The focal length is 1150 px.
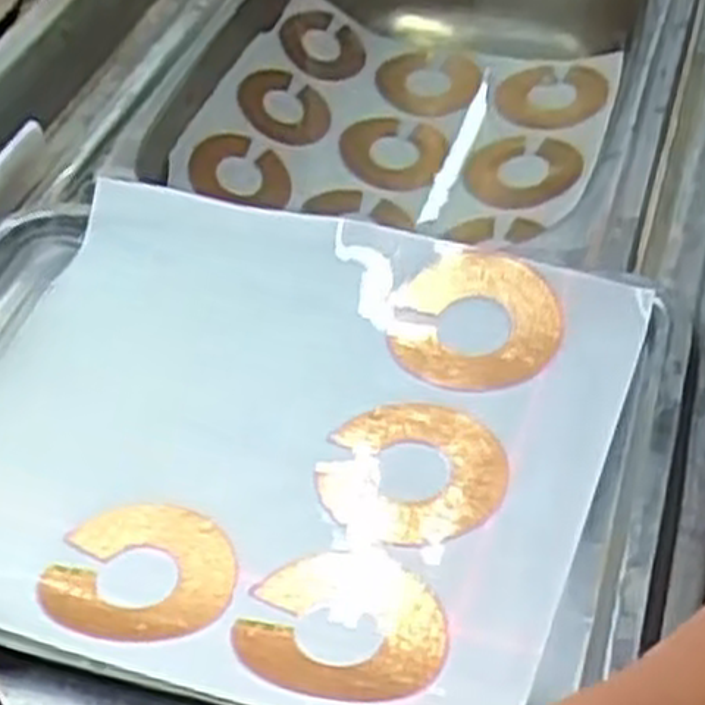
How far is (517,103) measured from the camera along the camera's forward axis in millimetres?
857

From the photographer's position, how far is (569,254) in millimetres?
622

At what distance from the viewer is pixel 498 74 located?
856 millimetres

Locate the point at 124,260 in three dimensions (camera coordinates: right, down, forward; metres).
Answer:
(-0.124, -0.049, 0.621)

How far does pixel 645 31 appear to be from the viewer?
795mm

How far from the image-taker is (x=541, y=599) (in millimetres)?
464

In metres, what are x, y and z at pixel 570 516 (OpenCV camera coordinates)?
(0.092, 0.070, 0.498)

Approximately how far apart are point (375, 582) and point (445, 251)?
19.8 centimetres

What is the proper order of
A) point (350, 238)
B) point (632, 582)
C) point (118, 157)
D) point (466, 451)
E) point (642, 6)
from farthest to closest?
point (642, 6), point (118, 157), point (350, 238), point (466, 451), point (632, 582)

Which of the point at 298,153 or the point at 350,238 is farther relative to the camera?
the point at 298,153

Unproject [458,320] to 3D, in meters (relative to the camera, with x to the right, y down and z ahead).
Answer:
(0.052, -0.015, 0.590)

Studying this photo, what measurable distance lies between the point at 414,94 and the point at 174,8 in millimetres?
259

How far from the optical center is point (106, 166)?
73.3 centimetres

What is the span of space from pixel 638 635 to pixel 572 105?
1.623ft

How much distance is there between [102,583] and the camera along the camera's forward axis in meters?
0.474

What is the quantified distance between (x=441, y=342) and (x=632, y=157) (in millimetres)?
187

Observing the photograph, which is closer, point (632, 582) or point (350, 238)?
point (632, 582)

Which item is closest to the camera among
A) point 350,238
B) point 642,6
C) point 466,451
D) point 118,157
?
point 466,451

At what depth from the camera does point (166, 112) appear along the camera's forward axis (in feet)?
2.587

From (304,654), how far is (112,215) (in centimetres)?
29.8

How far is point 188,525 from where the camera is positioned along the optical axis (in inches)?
19.96

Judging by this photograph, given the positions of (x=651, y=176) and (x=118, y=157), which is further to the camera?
(x=118, y=157)

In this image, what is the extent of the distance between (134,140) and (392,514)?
37.0cm
